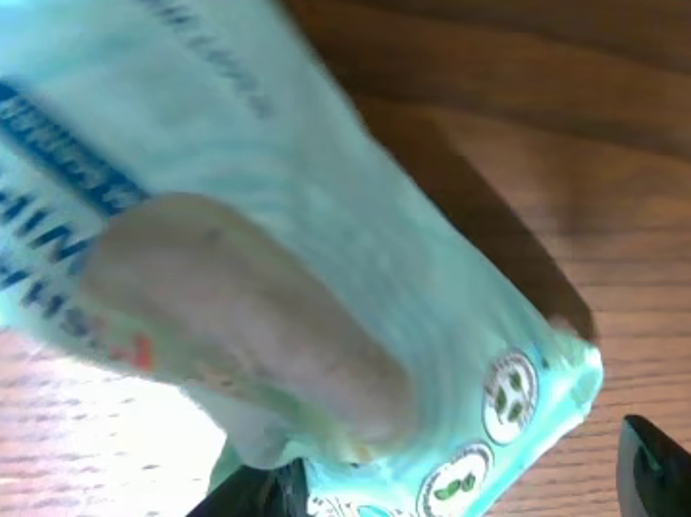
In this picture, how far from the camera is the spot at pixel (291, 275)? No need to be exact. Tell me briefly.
In camera coordinates, the spot at pixel (291, 275) has a depth of 0.09 m.
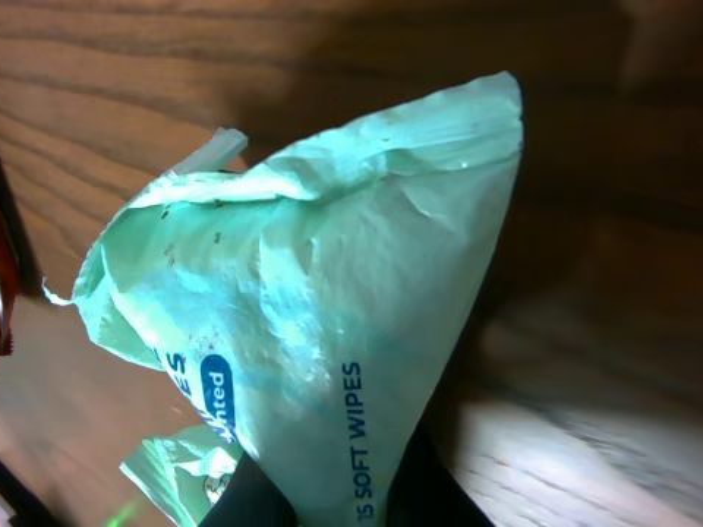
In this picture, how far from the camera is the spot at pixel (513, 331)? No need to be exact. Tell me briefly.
In camera coordinates, the spot at pixel (513, 331) has a depth of 0.08 m.
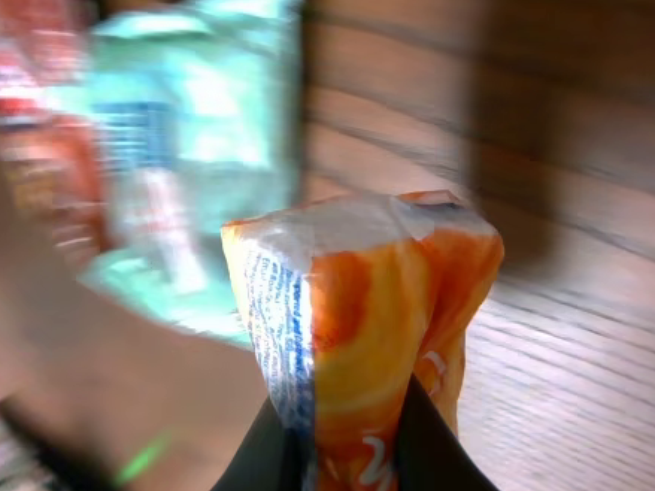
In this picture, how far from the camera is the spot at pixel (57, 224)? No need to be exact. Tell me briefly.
In camera coordinates, the spot at pixel (57, 224) has a depth of 0.20 m.
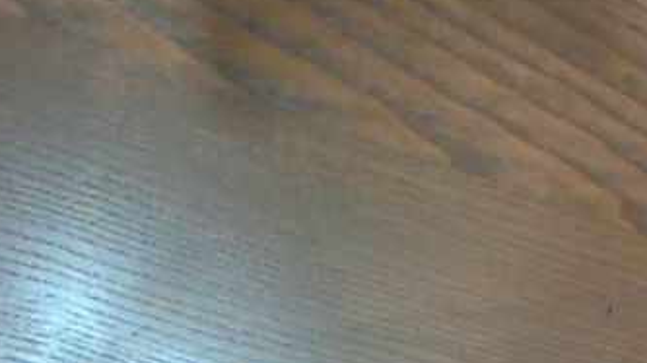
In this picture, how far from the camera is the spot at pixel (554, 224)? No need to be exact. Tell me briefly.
In camera coordinates, the spot at pixel (554, 224) has a depth of 0.26 m.
